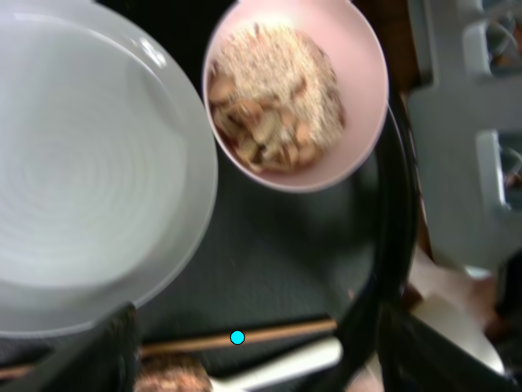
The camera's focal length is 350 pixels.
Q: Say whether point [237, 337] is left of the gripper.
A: Yes
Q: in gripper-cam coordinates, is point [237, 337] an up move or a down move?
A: Down
